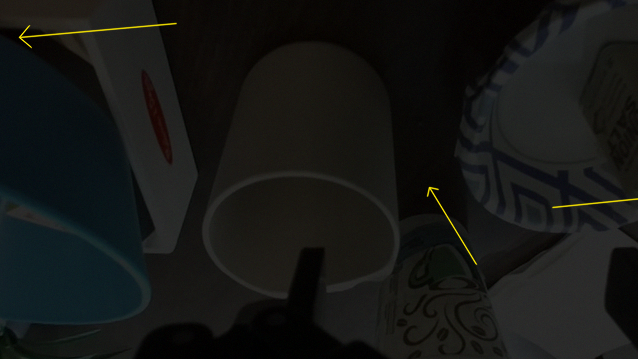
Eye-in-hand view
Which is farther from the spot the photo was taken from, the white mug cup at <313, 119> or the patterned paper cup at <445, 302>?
patterned paper cup
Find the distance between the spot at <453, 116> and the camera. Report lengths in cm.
29.1
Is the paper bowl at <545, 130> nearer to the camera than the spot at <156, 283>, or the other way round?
paper bowl at <545, 130>
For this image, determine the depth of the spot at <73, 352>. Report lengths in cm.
100.4
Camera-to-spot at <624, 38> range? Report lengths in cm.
24.5
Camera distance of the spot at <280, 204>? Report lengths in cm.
26.2
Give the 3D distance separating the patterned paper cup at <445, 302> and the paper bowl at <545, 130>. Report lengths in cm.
11.1
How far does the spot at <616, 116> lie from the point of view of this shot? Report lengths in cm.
23.2
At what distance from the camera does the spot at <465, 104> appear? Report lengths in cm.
24.1
